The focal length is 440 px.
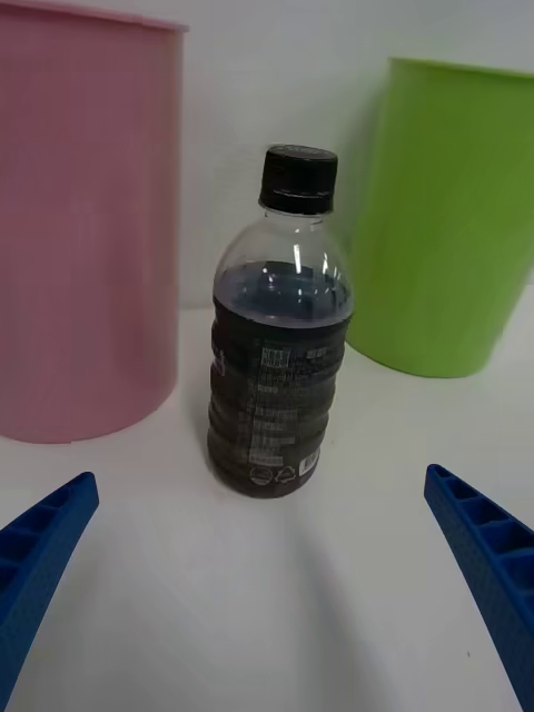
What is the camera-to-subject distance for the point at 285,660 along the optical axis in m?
0.183

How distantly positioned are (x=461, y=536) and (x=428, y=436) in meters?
0.200

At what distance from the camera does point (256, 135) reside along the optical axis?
36.2cm

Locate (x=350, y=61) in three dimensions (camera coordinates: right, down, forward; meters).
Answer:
(0.069, -0.239, 0.349)

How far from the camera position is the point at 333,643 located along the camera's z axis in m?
0.191

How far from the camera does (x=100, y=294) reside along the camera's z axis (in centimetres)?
22.8

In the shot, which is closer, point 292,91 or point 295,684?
point 295,684

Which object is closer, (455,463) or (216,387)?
(216,387)

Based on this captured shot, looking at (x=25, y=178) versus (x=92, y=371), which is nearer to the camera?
(x=25, y=178)

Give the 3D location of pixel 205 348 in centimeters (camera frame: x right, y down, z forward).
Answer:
(-5.3, -0.8, 38.3)

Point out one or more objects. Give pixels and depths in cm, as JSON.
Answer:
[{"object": "pink bin", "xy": [83, 224], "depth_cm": 20.3}]

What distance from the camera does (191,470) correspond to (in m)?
0.269

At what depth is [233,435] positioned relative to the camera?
0.234 m

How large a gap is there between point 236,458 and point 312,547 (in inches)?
2.42

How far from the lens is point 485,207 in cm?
28.9

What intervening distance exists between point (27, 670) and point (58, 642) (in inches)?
0.51

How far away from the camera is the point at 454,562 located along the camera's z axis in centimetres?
22.9

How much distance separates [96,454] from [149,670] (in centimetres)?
13.0
